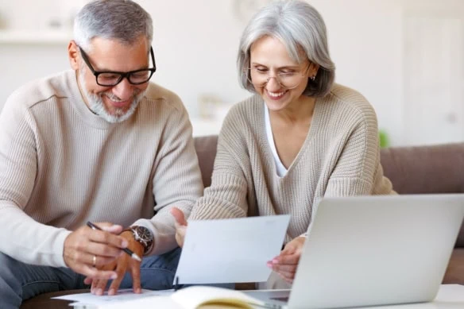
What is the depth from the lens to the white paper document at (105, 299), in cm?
192.3
